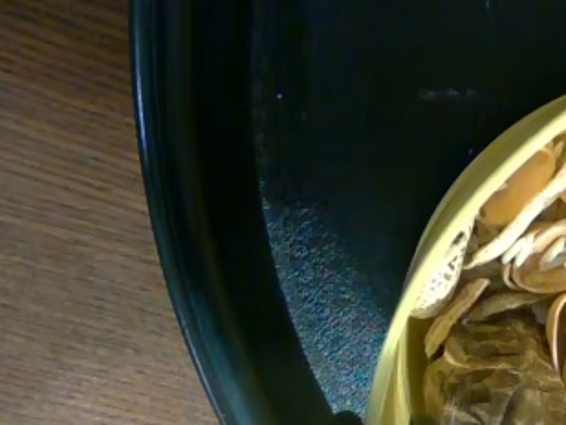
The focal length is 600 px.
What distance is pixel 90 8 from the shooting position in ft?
0.391

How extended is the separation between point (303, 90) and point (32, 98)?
5.3 centimetres

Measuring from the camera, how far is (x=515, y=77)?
0.113m

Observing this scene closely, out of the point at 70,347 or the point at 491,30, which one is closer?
the point at 491,30

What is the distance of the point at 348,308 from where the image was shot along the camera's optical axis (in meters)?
0.130

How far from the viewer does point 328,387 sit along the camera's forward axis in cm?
13.4

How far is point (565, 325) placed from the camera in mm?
107

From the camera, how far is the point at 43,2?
0.119m

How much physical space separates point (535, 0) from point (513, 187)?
0.039 metres

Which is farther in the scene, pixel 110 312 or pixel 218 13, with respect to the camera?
pixel 110 312

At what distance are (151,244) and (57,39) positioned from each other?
0.143 feet

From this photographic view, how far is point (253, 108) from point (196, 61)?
14 mm

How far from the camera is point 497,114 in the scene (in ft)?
0.379

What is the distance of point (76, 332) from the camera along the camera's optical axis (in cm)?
14.1

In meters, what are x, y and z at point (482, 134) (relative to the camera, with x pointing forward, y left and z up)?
(0.117, -0.041, 0.016)

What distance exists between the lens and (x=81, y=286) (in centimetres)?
13.7

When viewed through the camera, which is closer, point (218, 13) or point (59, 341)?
point (218, 13)

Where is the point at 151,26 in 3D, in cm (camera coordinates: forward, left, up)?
(10.2, 2.1, 3.0)

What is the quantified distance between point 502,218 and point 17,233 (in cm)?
9.9

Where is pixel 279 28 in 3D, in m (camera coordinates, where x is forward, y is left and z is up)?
(0.114, 0.000, 0.034)
